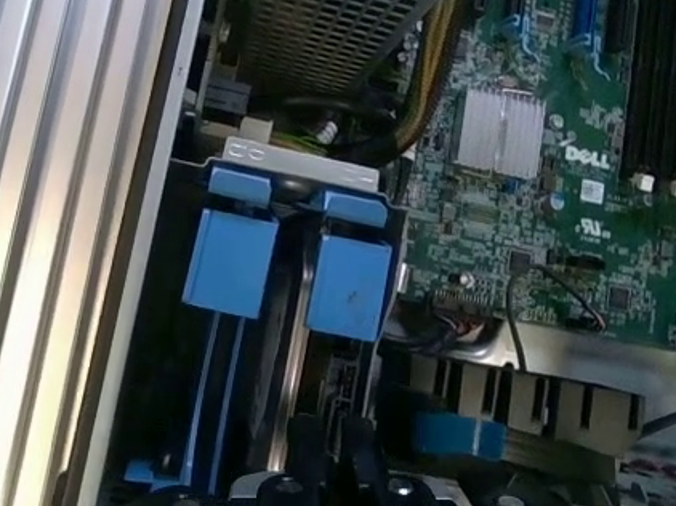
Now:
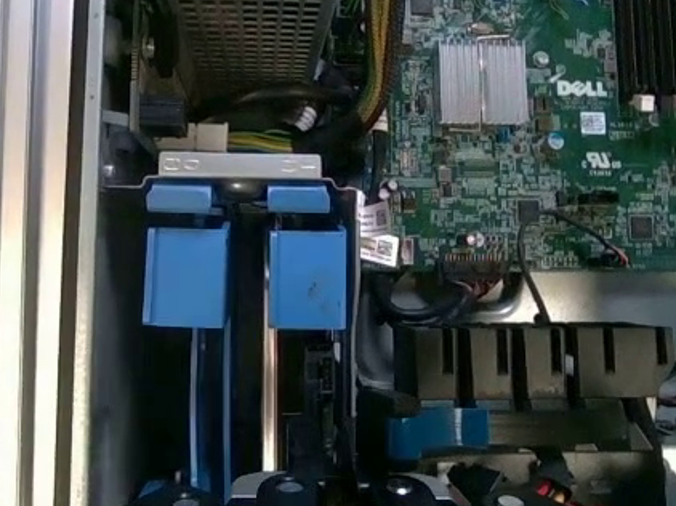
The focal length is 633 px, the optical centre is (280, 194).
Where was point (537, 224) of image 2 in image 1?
[525, 277]
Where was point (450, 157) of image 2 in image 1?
[457, 197]
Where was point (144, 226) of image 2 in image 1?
[198, 205]
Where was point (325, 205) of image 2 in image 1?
[382, 220]
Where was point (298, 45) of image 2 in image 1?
[353, 61]
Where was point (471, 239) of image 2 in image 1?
[464, 279]
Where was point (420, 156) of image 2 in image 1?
[429, 190]
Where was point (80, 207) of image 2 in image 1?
[149, 174]
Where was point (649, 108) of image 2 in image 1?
[647, 187]
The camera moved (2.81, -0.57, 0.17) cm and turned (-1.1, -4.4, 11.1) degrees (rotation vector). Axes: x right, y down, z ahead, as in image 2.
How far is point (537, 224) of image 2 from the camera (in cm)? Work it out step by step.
Same point in image 1: (525, 277)
Lens distortion: small
With the camera's turn undone = (525, 277) rotated by (1.1, 4.4, -11.1) degrees = (593, 212)
Shift in x = 593 - 537 = 56 px
Pixels from centre = 593 - 280 = 313 px
Depth = (focal length * move right - pixels from centre * move ahead) / shift = (633 * 2.81 - 313 * 0.17) / 56 = (1778.73 - 53.21) / 56 = 1725.52 / 56 = 30.8 cm
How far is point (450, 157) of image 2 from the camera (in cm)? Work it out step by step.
Same point in image 1: (457, 197)
Lens distortion: small
With the camera's turn undone = (457, 197) rotated by (1.1, 4.4, -11.1) degrees = (506, 145)
Shift in x = 506 - 450 = 56 px
Pixels from centre = 506 - 280 = 226 px
Depth = (focal length * move right - pixels from centre * move ahead) / shift = (633 * 2.81 - 226 * 0.17) / 56 = (1778.73 - 38.42) / 56 = 1740.31 / 56 = 31.1 cm
